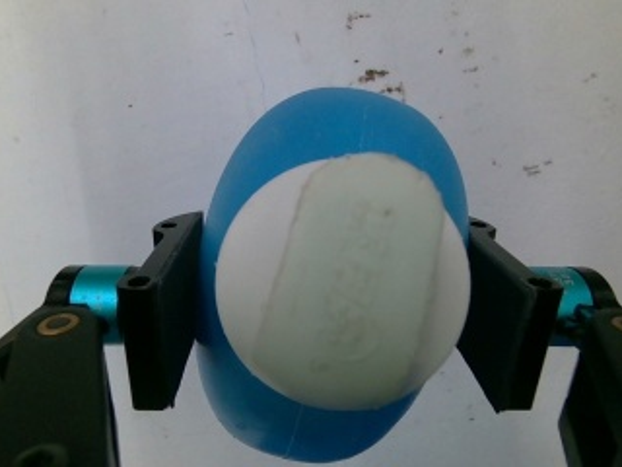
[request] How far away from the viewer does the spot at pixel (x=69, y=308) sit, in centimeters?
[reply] 7.0 cm
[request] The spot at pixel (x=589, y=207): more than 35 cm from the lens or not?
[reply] nope
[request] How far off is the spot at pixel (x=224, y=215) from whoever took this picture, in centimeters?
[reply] 8.8 cm
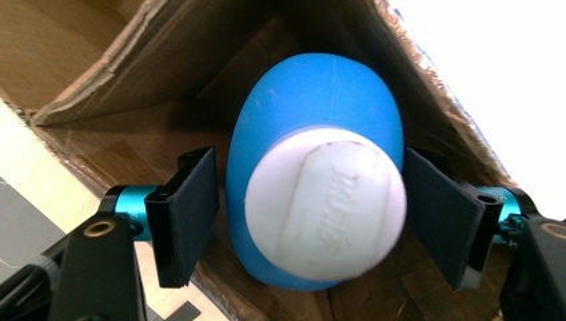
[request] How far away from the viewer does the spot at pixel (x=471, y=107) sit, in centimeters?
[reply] 24.0 cm
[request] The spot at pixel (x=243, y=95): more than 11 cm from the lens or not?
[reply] yep
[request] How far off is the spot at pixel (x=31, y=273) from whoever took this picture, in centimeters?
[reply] 5.9 cm
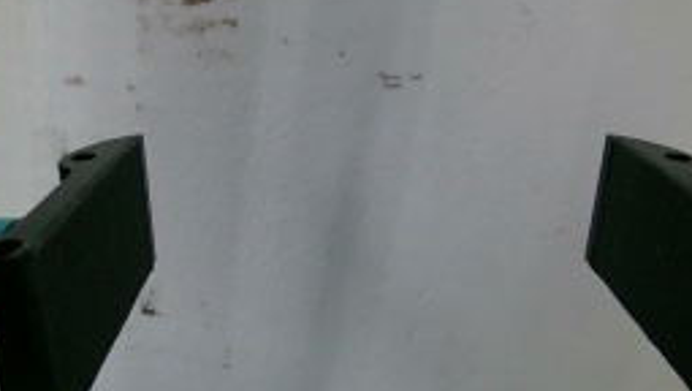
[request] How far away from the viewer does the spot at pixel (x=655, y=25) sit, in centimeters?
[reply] 21.5 cm
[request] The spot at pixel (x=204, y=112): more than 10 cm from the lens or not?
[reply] yep
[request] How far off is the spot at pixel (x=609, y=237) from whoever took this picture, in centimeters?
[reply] 11.0 cm
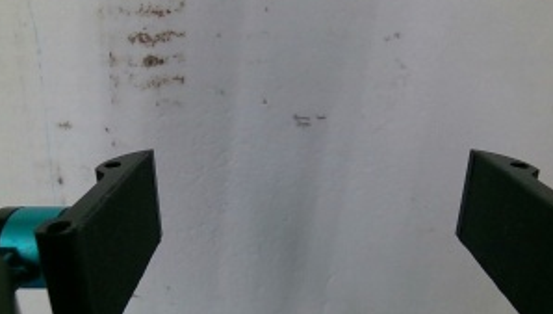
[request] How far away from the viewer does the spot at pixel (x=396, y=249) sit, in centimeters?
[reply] 21.9 cm
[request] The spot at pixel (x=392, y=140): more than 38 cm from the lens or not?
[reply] nope
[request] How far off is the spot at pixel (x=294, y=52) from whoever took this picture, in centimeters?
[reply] 19.8 cm
